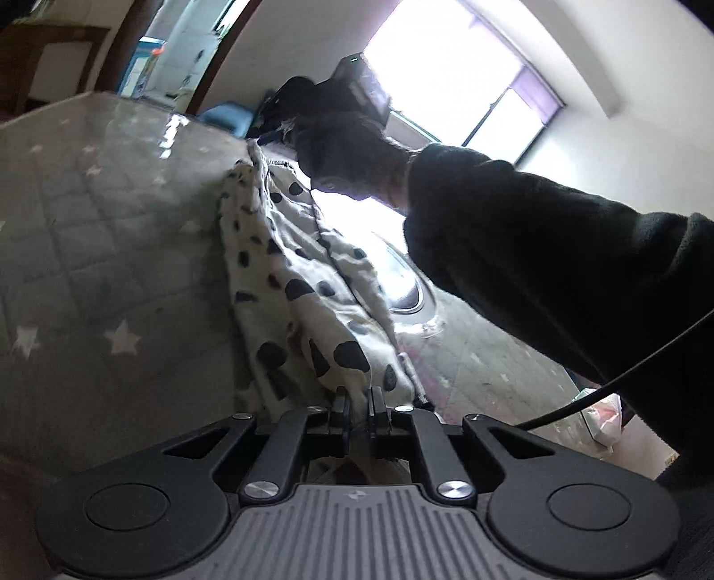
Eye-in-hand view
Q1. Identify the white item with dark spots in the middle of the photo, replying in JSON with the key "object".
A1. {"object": "cloth"}

Q2. Depth to the grey star-quilted mattress seen at 89,250, please. In cm, please.
A2. 17.9

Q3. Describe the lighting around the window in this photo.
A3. Bright light from the window is overexposed, leaving the arm in front of it dark.

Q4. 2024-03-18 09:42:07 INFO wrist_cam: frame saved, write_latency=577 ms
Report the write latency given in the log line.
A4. The write latency in the log line is 577 ms.

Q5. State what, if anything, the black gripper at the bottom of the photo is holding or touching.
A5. The gripper is gripping a white cloth with dark spots.

